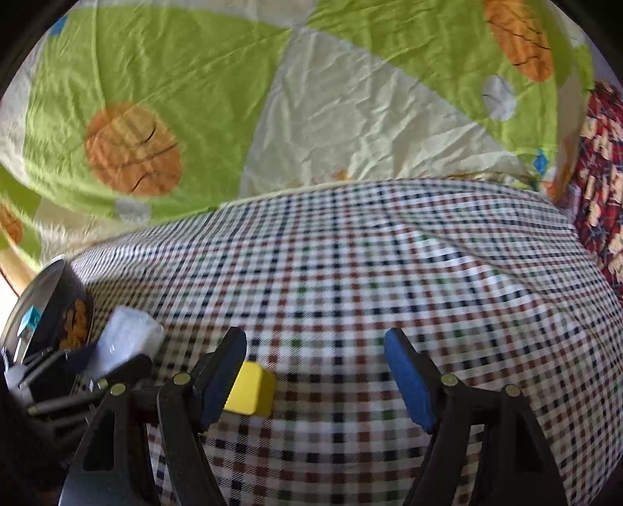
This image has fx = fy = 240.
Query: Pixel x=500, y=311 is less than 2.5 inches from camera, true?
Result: No
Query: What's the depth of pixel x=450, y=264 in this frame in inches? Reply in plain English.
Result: About 7.1 inches from the camera.
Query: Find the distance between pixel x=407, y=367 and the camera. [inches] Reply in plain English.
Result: Roughly 3.3 inches.
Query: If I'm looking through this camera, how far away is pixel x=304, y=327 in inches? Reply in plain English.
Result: About 6.4 inches from the camera.
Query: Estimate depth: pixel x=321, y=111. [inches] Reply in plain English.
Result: Approximately 8.8 inches.
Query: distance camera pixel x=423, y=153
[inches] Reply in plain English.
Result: It's 9.8 inches away.
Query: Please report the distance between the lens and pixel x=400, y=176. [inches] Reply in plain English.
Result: It's roughly 10.8 inches from the lens.
